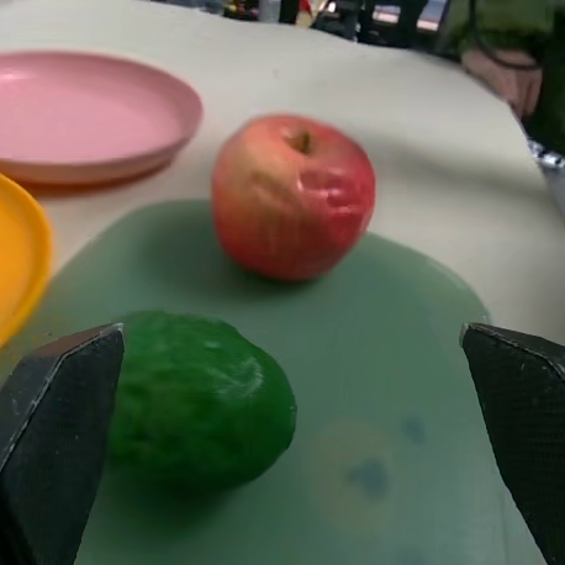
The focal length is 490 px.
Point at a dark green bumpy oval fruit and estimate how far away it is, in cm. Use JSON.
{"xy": [204, 420], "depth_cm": 12.5}
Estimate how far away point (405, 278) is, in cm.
25.3
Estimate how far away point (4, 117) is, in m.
0.34
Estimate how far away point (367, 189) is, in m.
0.21
